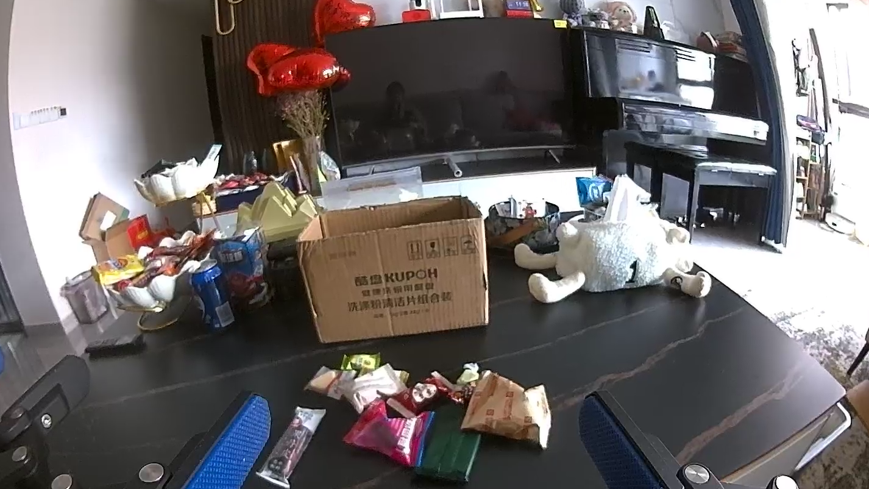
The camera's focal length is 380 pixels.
### Looking at the picture, what's the actual width of the open cardboard box located at (398, 272)?
Approximately 0.231 m

### What's the length of the vector from the open cardboard box located at (398, 272) to the white plush toy located at (609, 257)?
Approximately 0.316 m

### need distance the long bar located at (292, 446) to the pink packet located at (389, 431)
Approximately 0.101 m

### Any idea how far the dark table located at (694, 349) is from the dark green packet located at (448, 452)?
Approximately 0.344 m

